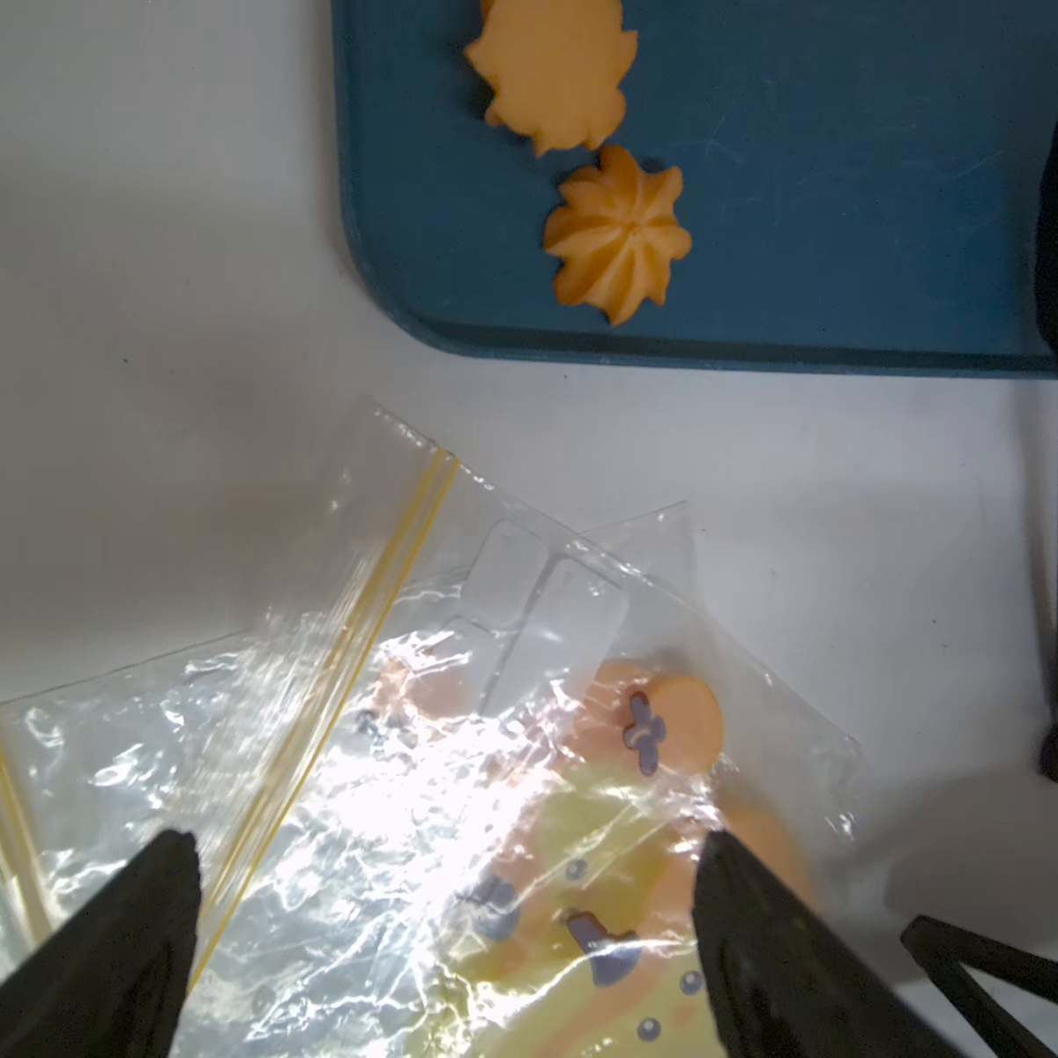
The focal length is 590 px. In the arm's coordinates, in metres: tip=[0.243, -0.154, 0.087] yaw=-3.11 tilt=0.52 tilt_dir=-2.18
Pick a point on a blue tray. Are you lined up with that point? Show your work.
Blue tray: pixel (853, 126)
Going straight down, the gripper lands at: (362, 701)
Error right in the picture ≈ 0.155 m
Error up in the picture ≈ 0.162 m
Picture right, in the arm's axes = (cos(yaw), sin(yaw)) = (cos(-3.11), sin(-3.11)) = (-1.000, -0.032)
Picture up, in the arm's axes = (-sin(yaw), cos(yaw)) = (0.032, -1.000)
Move = error right × picture right + error up × picture up = 0.155 × (-1.000, -0.032) + 0.162 × (0.032, -1.000) = (-0.150, -0.167) m
Goal = tip + move = (0.243, -0.154) + (-0.150, -0.167) = (0.093, -0.321) m
Length of the move = √((-0.150)² + (-0.167)²) = 0.224 m
Lined up (within 0.02 m)? 0.224 ≥ 0.02, so no
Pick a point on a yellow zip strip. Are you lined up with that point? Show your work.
Yellow zip strip: pixel (447, 465)
Going straight down, the gripper lands at: (362, 701)
Error right in the picture ≈ 0.024 m
Error up in the picture ≈ 0.061 m
Picture right, in the arm's axes = (cos(yaw), sin(yaw)) = (cos(-3.11), sin(-3.11)) = (-1.000, -0.032)
Picture up, in the arm's axes = (-sin(yaw), cos(yaw)) = (0.032, -1.000)
Move = error right × picture right + error up × picture up = 0.024 × (-1.000, -0.032) + 0.061 × (0.032, -1.000) = (-0.022, -0.062) m
Goal = tip + move = (0.243, -0.154) + (-0.022, -0.062) = (0.221, -0.216) m
Length of the move = √((-0.022)² + (-0.062)²) = 0.066 m
Lined up (within 0.02 m)? 0.066 ≥ 0.02, so no
